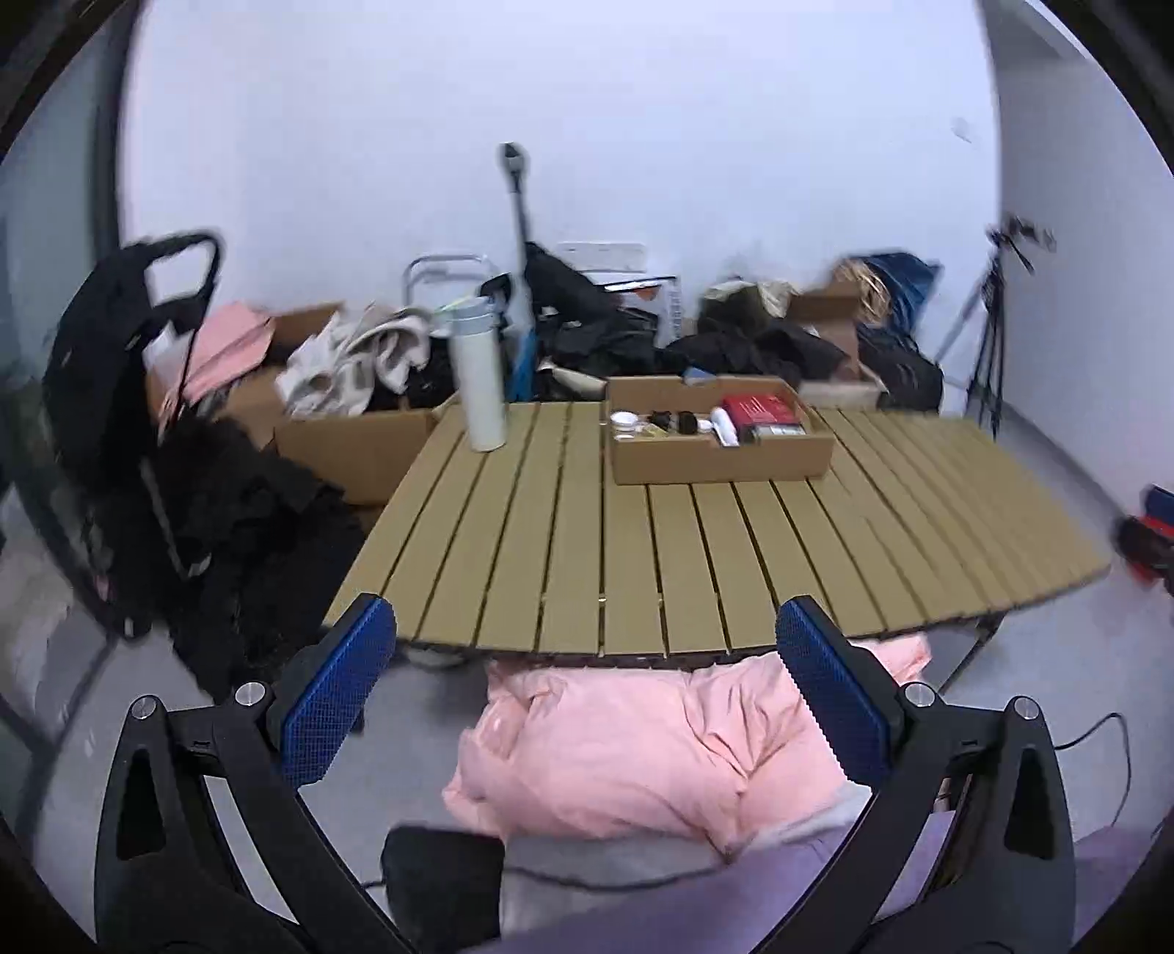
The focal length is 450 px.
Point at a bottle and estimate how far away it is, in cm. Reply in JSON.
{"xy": [475, 349], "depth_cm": 59.7}
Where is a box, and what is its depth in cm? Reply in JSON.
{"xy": [674, 459], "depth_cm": 57.6}
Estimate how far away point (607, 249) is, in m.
1.18
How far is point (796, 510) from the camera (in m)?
0.54
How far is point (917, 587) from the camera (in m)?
0.40
